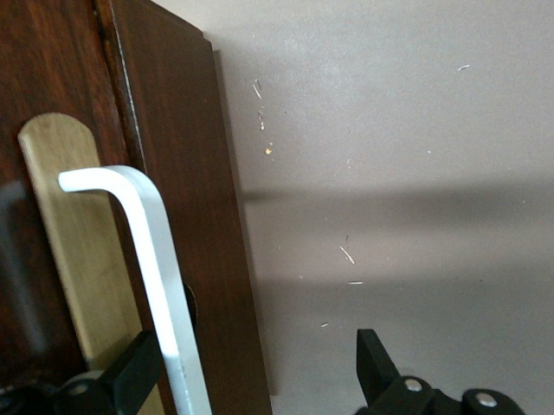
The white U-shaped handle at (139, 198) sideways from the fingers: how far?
Left: 1.4in
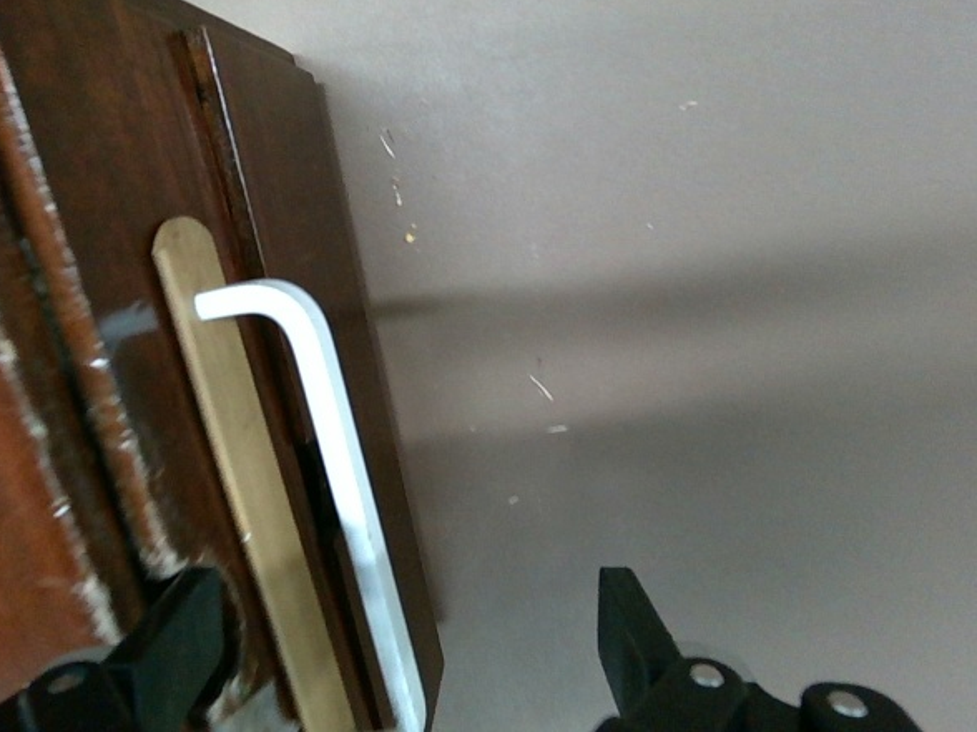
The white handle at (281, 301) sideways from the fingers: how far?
Left: 1.3in
